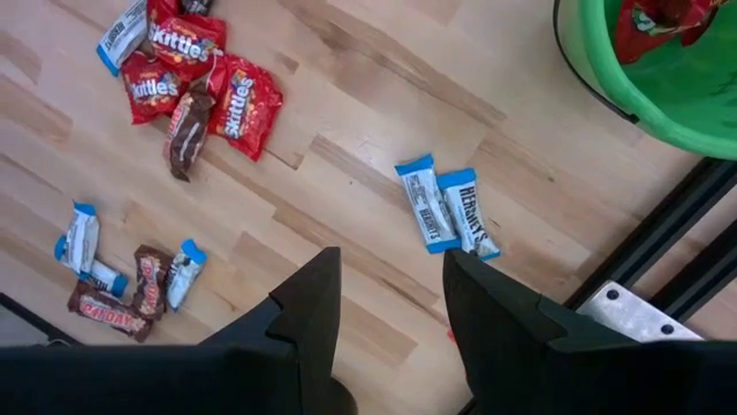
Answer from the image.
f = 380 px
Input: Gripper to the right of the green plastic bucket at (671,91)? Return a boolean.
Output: False
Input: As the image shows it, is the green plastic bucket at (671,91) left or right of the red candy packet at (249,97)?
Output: Right
